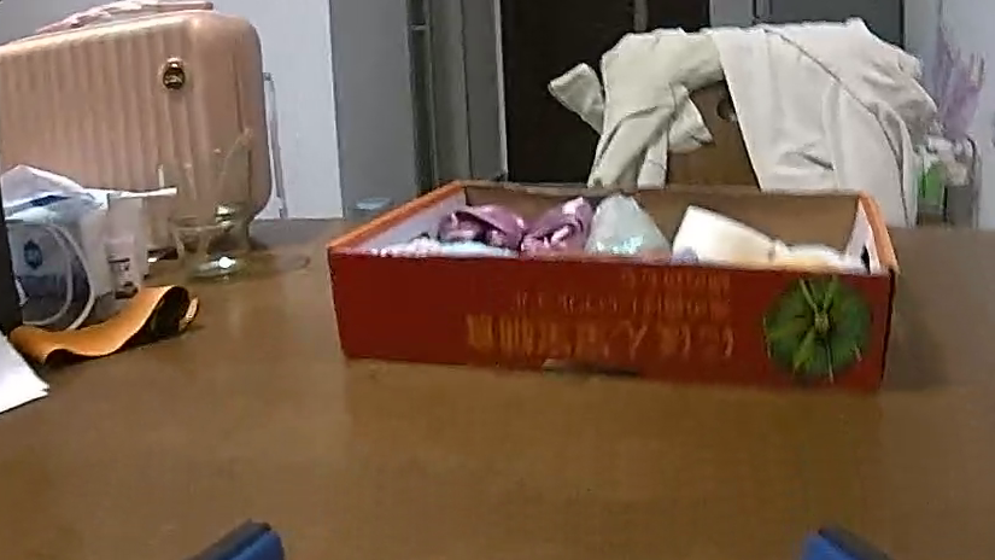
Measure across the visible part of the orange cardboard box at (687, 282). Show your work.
Actual size ≈ 32.2 cm
Opposite edges: (328, 261), (892, 295)
Size in the image = √((892 − 328)² + (295 − 261)²) = 565 px
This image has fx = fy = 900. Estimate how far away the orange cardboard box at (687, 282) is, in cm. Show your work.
Distance from the camera = focal length × actual size ÷ size in the image = 900 × 32.2 ÷ 565 = 51.3 cm
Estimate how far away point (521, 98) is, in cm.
502.6
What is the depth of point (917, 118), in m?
1.25
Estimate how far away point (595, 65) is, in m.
4.89
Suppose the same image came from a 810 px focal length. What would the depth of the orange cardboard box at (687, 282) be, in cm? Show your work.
Distance from the camera = focal length × actual size ÷ size in the image = 810 × 32.2 ÷ 565 = 46.2 cm
